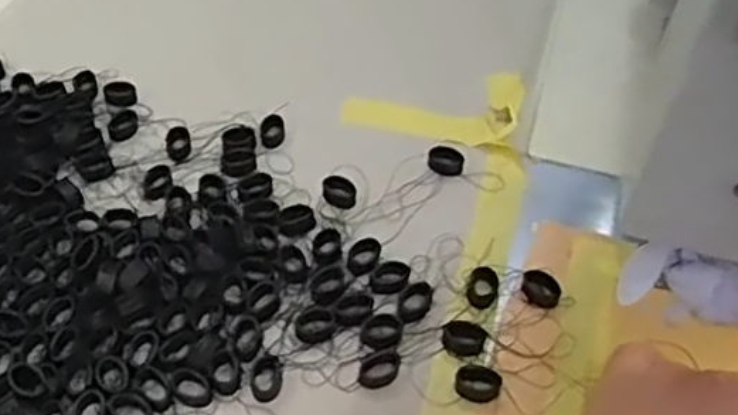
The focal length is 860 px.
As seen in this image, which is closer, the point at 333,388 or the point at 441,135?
the point at 333,388

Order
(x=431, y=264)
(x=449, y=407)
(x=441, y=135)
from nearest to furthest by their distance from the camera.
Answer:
(x=449, y=407) → (x=431, y=264) → (x=441, y=135)

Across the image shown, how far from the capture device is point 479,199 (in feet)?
1.621

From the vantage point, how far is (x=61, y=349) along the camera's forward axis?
0.411m

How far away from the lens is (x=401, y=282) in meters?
0.443

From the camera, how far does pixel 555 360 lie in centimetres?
42.4

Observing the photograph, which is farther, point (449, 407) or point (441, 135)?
point (441, 135)

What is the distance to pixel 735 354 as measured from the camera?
43.1cm

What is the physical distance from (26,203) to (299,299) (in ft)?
0.532

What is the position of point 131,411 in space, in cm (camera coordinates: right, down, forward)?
(-11.0, 9.4, 39.5)

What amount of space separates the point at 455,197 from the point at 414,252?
4.7 cm

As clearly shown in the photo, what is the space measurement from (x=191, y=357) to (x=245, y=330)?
3.1cm

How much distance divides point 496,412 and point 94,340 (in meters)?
0.195

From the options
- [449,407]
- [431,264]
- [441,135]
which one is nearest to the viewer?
[449,407]

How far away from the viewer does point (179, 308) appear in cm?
42.8

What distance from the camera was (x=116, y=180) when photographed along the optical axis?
48.6cm

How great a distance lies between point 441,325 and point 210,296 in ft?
0.381

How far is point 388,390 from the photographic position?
409 millimetres

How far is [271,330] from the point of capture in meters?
0.427

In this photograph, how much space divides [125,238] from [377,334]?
14.6 centimetres

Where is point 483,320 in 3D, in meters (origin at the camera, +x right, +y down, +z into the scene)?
(0.057, 0.057, 0.436)

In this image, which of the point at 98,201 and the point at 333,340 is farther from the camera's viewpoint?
the point at 98,201

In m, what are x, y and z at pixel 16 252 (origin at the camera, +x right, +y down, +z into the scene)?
(-0.186, 0.024, 0.446)
